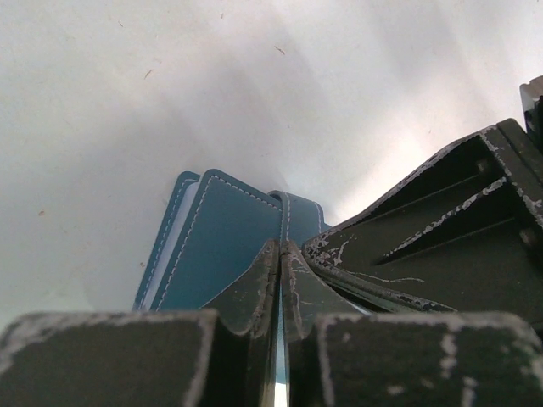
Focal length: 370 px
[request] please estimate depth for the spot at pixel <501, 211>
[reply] 10.3 cm
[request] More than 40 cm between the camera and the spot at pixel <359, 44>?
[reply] No
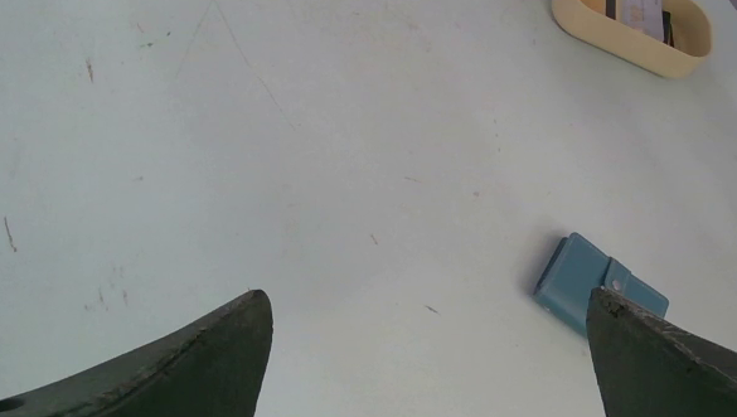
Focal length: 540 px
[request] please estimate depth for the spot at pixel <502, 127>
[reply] 50.7 cm
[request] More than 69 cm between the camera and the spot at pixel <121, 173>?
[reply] No
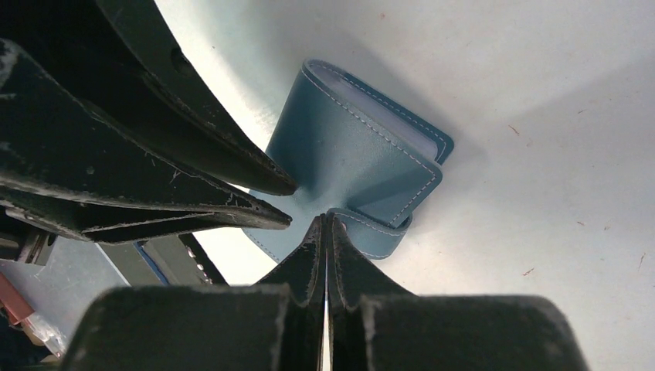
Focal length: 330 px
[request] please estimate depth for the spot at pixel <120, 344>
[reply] 3.0 cm
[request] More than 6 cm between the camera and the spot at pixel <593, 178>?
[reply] Yes
